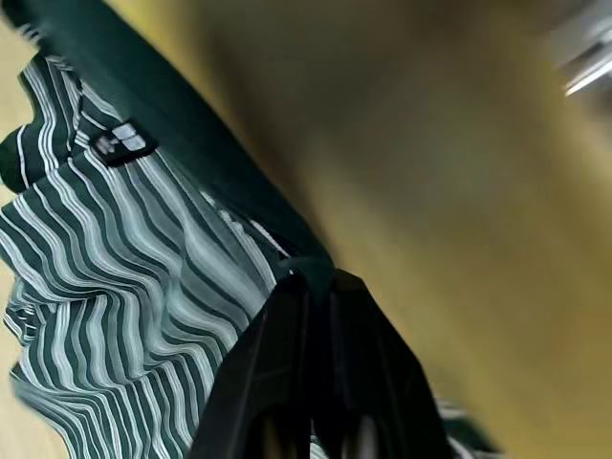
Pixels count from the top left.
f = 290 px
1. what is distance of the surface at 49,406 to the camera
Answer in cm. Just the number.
23.2
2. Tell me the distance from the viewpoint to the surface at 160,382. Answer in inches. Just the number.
7.6
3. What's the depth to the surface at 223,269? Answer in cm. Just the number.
15.9
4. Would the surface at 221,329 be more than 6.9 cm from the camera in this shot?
Yes
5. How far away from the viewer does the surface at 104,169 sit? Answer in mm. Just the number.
188
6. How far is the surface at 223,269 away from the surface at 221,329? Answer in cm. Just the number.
3.5
